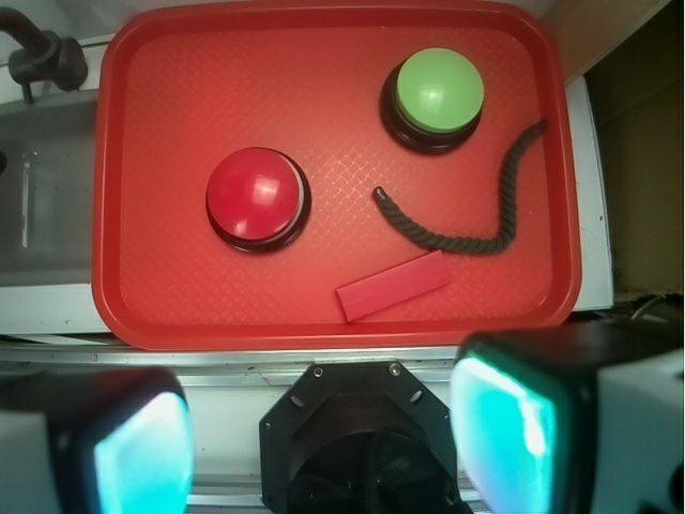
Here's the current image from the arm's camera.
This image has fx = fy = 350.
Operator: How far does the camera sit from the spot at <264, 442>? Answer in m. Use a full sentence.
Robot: Measured from the camera, the spot at <264, 442> is 0.272 m away.
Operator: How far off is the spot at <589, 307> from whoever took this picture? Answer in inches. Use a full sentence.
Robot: The spot at <589, 307> has a depth from the camera of 11.8 in.
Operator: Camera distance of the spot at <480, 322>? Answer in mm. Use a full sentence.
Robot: The distance between the lens and the spot at <480, 322> is 290 mm.
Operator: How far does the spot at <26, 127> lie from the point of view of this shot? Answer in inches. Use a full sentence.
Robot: The depth of the spot at <26, 127> is 12.2 in.
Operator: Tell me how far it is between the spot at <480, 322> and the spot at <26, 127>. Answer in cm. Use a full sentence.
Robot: The actual distance between the spot at <480, 322> and the spot at <26, 127> is close to 45.2 cm.
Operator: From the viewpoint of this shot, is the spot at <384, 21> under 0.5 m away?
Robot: yes
